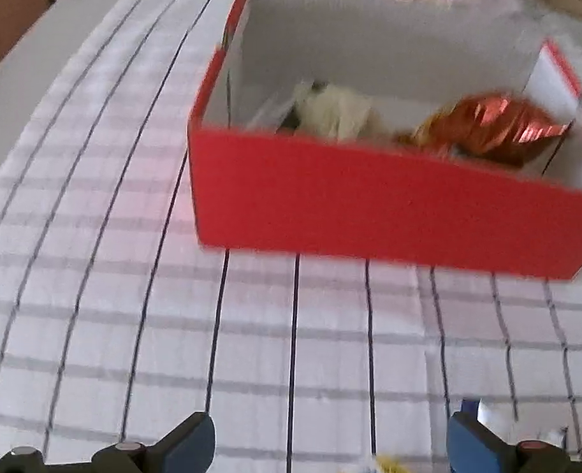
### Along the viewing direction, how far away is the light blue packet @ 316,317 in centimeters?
I can't find the light blue packet in this picture.

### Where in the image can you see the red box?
410,207

